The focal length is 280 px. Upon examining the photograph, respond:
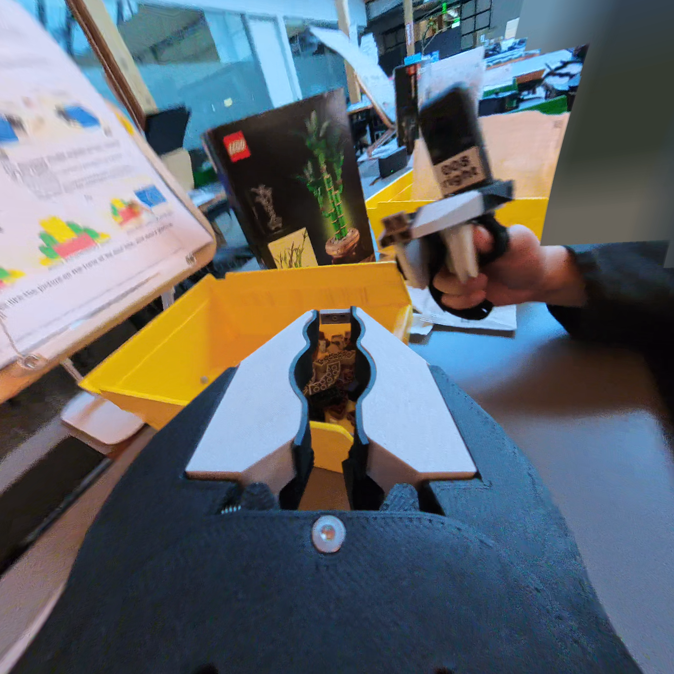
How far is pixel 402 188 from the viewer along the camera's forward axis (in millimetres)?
586

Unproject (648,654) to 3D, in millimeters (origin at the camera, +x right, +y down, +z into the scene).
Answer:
(163, 166, 148)

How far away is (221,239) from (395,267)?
3301mm

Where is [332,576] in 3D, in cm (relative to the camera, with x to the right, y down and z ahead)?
(-0.1, 3.8, 4.5)

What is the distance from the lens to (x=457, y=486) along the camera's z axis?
2.41 inches

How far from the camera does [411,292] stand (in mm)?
424

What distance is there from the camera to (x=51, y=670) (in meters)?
0.04

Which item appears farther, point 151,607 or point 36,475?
point 36,475

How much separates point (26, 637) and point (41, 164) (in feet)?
1.37

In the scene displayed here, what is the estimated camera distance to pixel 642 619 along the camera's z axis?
15.7 centimetres

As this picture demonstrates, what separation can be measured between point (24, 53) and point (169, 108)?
1.45m

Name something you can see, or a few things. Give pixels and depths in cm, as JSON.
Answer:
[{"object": "yellow bin", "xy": [204, 328], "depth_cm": 40.5}, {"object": "black lego box", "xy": [292, 182], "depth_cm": 38.9}, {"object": "board", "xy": [73, 189], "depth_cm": 30.7}]

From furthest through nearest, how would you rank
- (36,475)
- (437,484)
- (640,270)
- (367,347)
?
(36,475), (640,270), (367,347), (437,484)

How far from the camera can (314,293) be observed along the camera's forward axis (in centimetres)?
37.3

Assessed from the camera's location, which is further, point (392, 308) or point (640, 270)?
point (392, 308)

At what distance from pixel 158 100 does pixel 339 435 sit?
535.7cm

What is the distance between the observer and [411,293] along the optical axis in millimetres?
424

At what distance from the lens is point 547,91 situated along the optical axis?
1.14 metres
